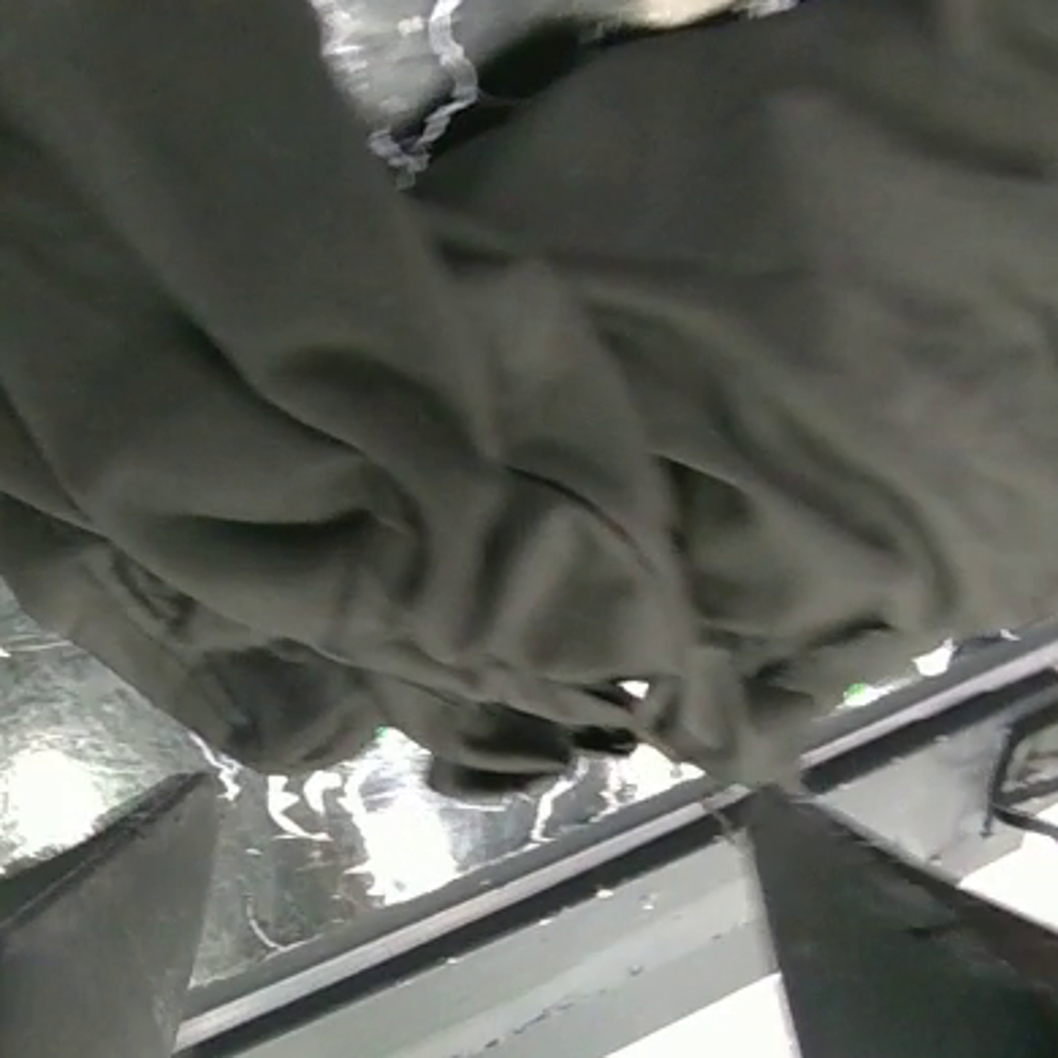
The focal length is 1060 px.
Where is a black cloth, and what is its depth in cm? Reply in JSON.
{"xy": [758, 370], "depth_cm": 19.5}
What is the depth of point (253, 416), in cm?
15.6
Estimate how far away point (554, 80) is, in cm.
21.2
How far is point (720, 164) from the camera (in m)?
0.198
